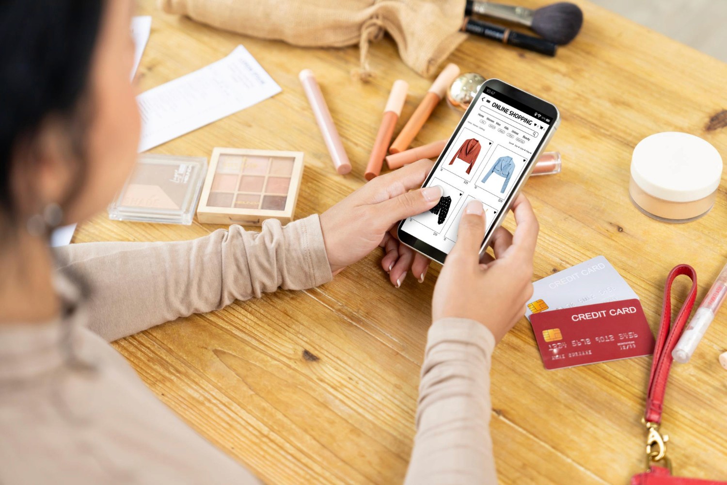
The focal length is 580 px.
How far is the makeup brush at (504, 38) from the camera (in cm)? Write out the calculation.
Opposite edges: (463, 23), (556, 50)
Real size across the view ≈ 14.9 cm
Apparent size = √((556 - 463)² + (50 - 23)²) = 97 px
Depth = focal length × real size / apparent size = 580 × 14.9 / 97 = 89.1 cm
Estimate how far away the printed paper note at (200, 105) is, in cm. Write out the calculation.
Opposite edges: (139, 149), (275, 82)
Real size across the view ≈ 23.1 cm
Apparent size = √((275 - 139)² + (149 - 82)²) = 152 px
Depth = focal length × real size / apparent size = 580 × 23.1 / 152 = 88.1 cm
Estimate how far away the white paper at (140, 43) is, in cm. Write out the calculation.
Opposite edges: (133, 16), (133, 79)
Real size across the view ≈ 10.4 cm
Apparent size = 79 - 16 = 63 px
Depth = focal length × real size / apparent size = 580 × 10.4 / 63 = 95.7 cm
